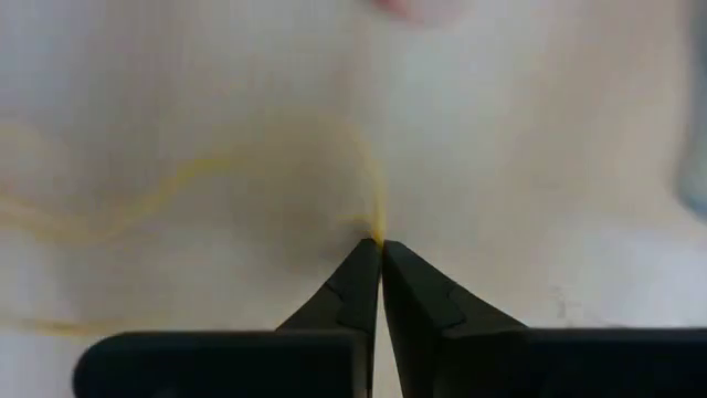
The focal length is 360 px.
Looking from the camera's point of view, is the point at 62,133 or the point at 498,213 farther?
the point at 498,213

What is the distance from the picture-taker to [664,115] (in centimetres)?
10.5

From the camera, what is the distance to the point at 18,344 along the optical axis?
9.4cm

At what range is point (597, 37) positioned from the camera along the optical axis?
9.7 centimetres

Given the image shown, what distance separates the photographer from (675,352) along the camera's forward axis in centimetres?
3.5

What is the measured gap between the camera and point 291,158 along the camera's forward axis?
9.3 centimetres

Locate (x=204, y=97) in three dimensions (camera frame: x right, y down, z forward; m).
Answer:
(-0.035, -0.024, 0.086)

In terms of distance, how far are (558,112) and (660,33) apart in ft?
0.115

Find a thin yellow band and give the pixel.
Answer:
(189,171)

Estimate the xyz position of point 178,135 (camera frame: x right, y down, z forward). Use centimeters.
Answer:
(-4.2, -1.5, 8.8)

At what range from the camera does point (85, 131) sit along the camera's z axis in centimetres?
8.4

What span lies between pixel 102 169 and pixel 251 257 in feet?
0.138

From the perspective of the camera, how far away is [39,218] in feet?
0.286

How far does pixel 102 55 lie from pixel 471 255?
0.108 metres

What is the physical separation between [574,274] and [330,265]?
0.258 ft

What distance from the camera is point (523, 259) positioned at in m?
0.110
